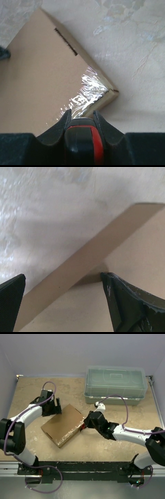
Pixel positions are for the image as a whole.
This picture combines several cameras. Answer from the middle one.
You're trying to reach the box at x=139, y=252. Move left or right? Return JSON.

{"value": "right"}

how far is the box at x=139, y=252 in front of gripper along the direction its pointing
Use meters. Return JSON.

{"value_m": 0.019}

